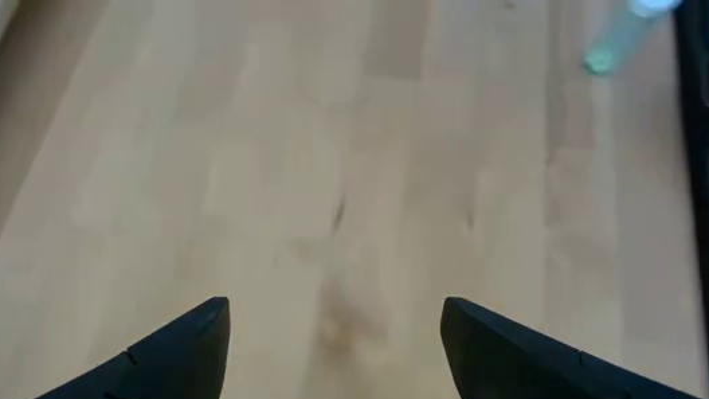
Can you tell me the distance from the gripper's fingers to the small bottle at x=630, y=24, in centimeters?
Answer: 32.7 cm
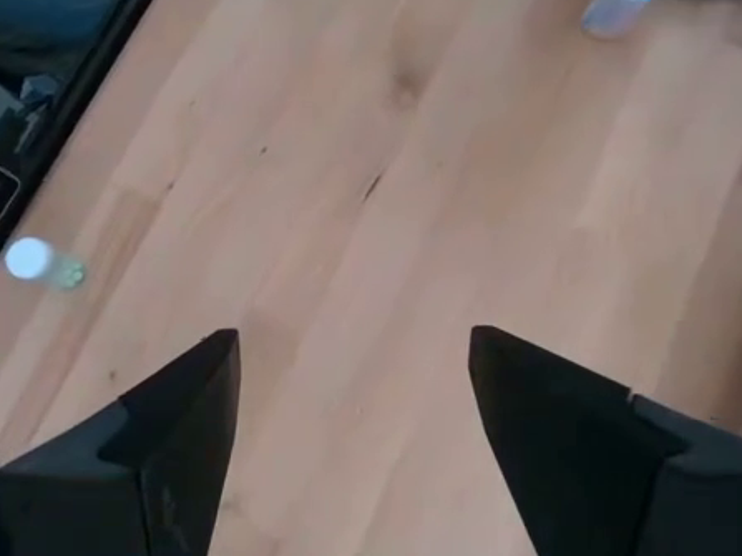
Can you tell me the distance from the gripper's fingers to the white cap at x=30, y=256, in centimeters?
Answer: 30.5 cm
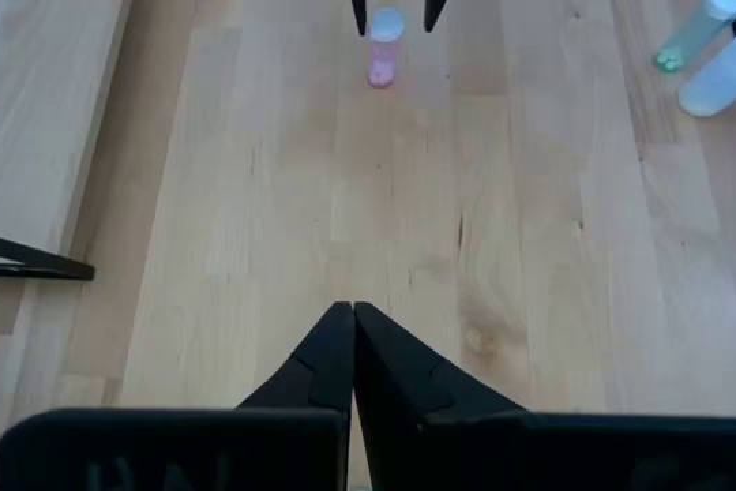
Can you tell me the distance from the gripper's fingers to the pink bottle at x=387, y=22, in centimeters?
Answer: 28.4 cm
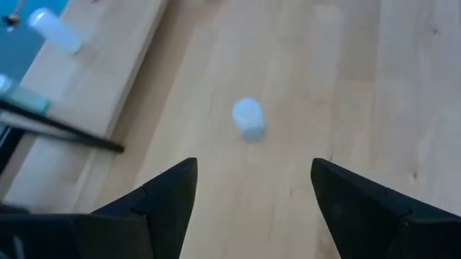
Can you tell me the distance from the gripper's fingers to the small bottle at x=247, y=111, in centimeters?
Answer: 15.1 cm
